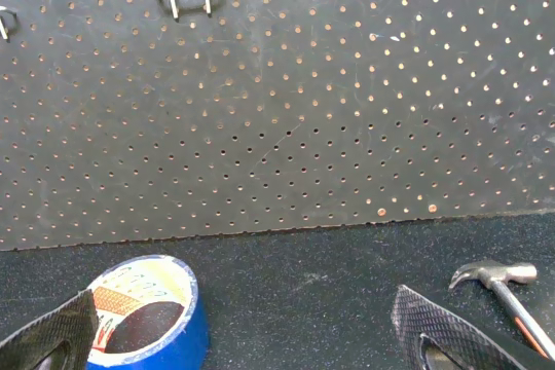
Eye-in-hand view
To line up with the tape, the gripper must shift left.
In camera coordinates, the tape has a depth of twenty-eight centimetres.
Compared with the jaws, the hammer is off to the right.
